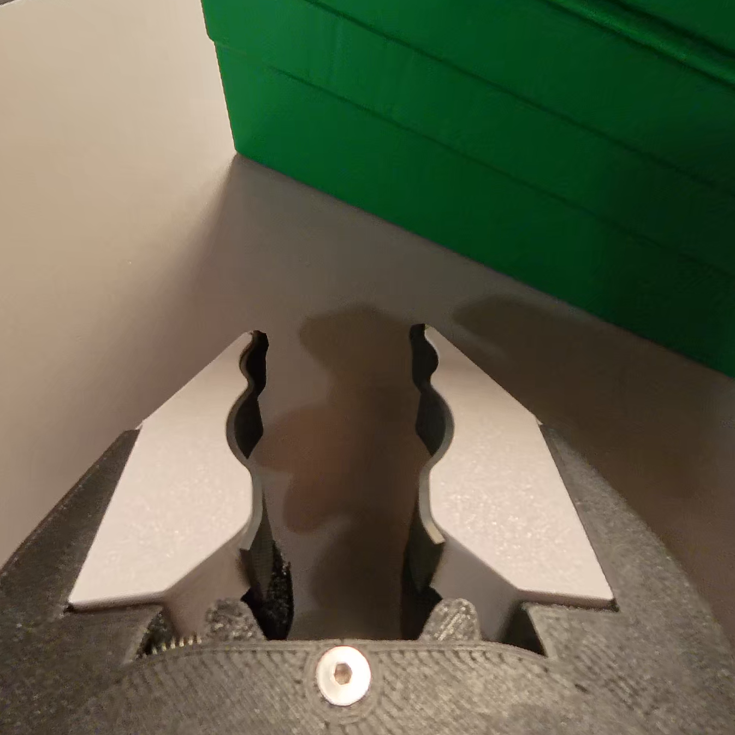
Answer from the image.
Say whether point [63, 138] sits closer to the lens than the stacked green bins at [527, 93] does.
No
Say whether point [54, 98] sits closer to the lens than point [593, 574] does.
No
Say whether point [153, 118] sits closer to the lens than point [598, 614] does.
No
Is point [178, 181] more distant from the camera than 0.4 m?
No
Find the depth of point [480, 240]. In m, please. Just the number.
0.187
